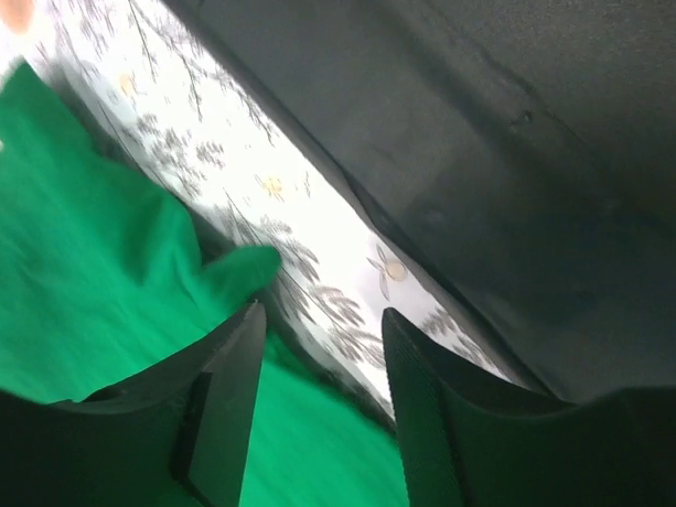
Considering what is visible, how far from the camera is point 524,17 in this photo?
0.414 ft

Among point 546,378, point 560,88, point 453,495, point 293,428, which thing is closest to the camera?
point 453,495

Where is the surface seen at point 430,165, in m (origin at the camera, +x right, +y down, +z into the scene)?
(0.032, -0.030, 0.152)

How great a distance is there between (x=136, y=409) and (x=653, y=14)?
14.8cm

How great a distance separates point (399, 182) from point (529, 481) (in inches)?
4.81

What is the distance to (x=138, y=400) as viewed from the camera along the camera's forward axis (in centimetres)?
6.6

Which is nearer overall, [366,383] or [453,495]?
[453,495]

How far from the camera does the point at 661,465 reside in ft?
0.101

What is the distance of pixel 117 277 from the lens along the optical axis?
0.198 meters

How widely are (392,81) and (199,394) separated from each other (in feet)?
0.394

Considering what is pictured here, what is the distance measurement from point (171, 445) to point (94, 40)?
8.84 inches

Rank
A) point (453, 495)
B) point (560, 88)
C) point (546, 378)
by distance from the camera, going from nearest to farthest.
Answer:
point (453, 495), point (560, 88), point (546, 378)

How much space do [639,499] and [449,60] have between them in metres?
0.134

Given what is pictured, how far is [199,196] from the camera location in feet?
0.685

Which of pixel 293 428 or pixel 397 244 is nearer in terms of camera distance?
pixel 397 244

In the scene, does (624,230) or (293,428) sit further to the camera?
(293,428)

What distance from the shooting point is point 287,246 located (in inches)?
7.59

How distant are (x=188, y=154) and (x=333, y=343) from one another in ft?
0.368

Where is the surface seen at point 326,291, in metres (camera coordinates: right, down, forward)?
(-0.005, 0.017, 0.189)

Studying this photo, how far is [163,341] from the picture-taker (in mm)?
252

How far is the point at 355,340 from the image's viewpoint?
19.0 centimetres

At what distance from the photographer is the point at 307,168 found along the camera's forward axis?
0.176 m

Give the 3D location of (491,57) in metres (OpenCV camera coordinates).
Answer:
(0.047, -0.060, 0.133)
